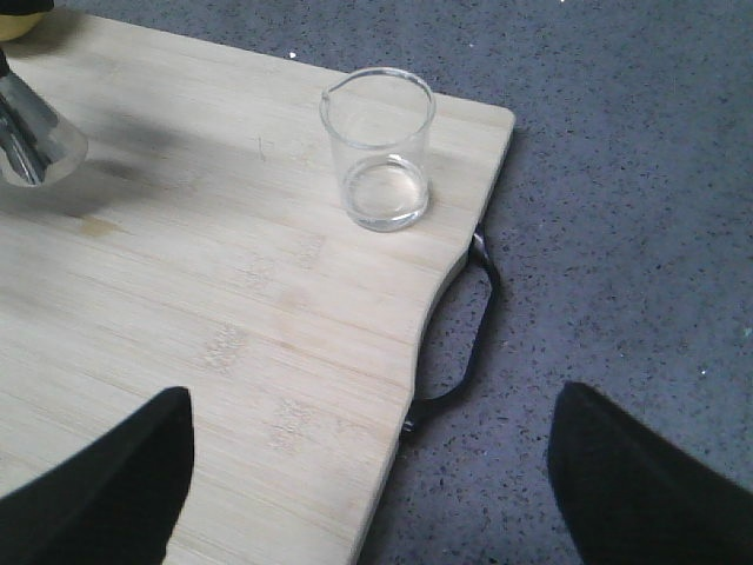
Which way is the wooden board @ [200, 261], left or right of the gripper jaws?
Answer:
left
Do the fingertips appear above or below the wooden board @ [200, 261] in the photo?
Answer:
below
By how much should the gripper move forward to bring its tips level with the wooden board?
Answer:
around 16.2 centimeters
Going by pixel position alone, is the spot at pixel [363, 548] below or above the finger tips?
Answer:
below
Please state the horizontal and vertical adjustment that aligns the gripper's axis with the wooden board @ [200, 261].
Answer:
left 8.4 centimeters / down 2.2 centimeters
